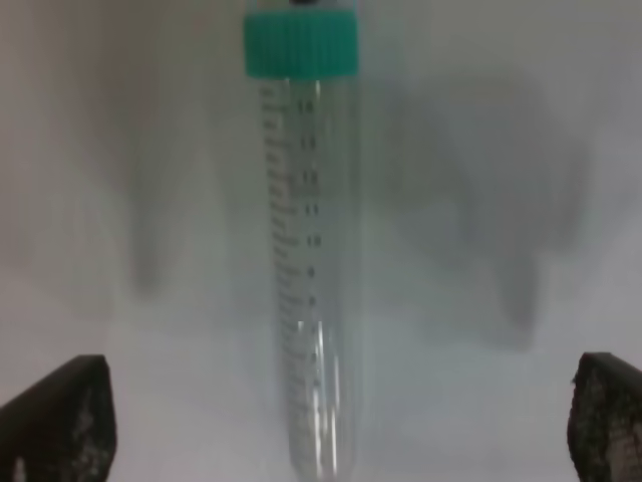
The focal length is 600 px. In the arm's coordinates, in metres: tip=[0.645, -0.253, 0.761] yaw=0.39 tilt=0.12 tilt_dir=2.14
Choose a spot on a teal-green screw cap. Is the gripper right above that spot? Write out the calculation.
Teal-green screw cap: at (302, 45)
Going straight down, the gripper lands at: (339, 334)
Offset right in the image ≈ -0.007 m
Offset up in the image ≈ 0.068 m
Image right, in the arm's axes = (cos(yaw), sin(yaw)) = (cos(0.39), sin(0.39)) = (0.925, 0.380)
Image up, in the arm's axes = (-sin(yaw), cos(yaw)) = (-0.380, 0.925)
Move = offset right × image right + offset up × image up = -0.007 × (0.925, 0.380) + 0.068 × (-0.380, 0.925) = (-0.032, 0.060) m
New position = tip + move = (0.645, -0.253) + (-0.032, 0.060) = (0.613, -0.193) m
Length of the move = √((-0.032)² + 0.060²) = 0.068 m
Lined up (within 0.02 m)? 0.068 ≥ 0.02, so no
